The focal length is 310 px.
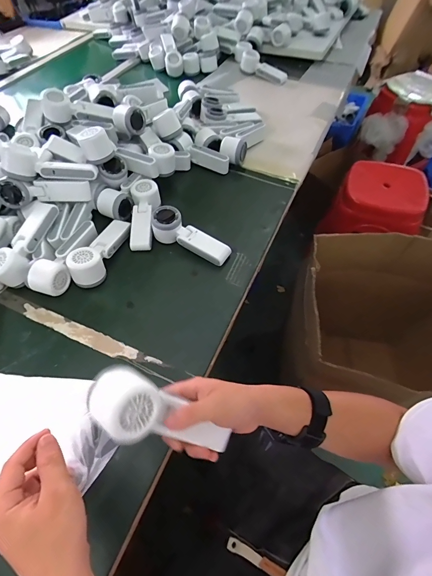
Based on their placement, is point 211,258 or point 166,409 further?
point 211,258

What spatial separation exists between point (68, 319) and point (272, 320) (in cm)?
101.2

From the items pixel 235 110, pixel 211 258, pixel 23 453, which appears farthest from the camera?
pixel 235 110

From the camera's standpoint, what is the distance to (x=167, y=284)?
585 mm

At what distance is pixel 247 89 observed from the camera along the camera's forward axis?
996 millimetres

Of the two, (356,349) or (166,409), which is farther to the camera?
(356,349)

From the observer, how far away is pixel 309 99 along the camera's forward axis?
2.993 ft

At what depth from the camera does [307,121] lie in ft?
2.852

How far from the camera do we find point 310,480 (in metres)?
0.530

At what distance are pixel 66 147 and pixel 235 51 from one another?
768mm

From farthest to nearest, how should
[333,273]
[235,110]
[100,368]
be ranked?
[333,273] → [235,110] → [100,368]

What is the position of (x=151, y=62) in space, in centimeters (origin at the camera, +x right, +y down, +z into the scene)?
(-22.8, -79.5, 107.5)

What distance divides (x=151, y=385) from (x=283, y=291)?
4.050 ft

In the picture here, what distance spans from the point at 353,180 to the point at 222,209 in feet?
1.967

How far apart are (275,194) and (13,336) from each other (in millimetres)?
607

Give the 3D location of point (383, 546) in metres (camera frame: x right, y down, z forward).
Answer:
(0.176, 0.271, 0.321)

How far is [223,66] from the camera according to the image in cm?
105.1

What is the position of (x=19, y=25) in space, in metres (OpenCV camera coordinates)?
(-0.933, -1.244, 1.451)

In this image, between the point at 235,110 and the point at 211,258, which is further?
the point at 235,110

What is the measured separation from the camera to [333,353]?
1342 mm

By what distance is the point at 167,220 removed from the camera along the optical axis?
597 millimetres

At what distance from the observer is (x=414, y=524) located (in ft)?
0.966

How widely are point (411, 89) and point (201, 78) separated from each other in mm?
907
